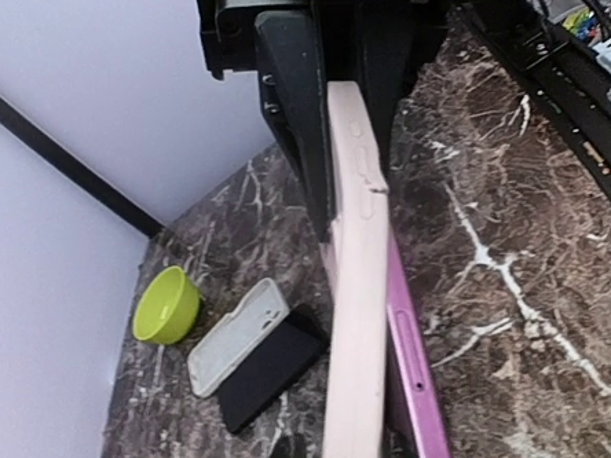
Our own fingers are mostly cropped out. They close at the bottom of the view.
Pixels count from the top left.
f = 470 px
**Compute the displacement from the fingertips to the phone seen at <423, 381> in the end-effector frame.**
right 1.8 cm / up 1.3 cm / forward 0.9 cm

